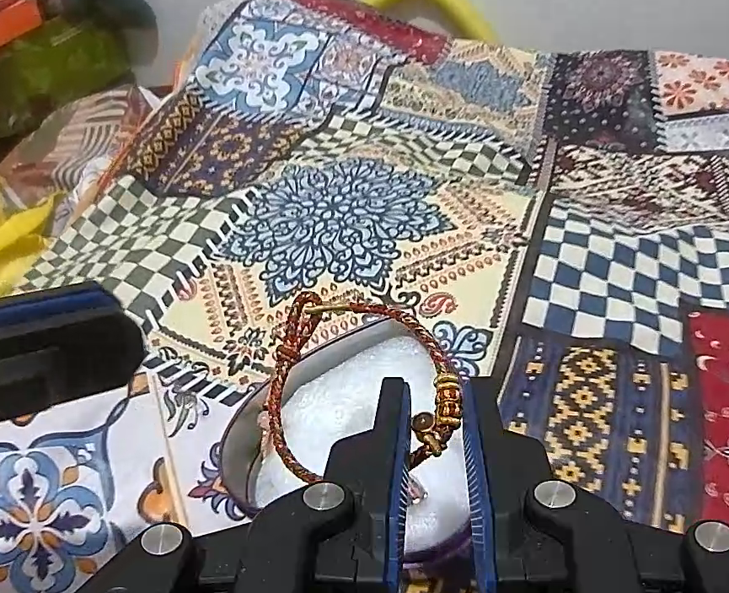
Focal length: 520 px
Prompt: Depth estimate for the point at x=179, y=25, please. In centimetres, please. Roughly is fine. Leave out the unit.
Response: 145

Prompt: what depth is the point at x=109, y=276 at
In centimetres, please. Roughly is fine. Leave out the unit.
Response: 29

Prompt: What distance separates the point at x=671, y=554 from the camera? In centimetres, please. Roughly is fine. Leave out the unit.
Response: 6

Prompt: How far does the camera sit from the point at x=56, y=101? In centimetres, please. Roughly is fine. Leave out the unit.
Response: 131

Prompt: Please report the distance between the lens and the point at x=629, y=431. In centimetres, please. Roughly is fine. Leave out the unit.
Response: 19

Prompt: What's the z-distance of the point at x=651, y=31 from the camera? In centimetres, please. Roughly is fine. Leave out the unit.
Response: 102

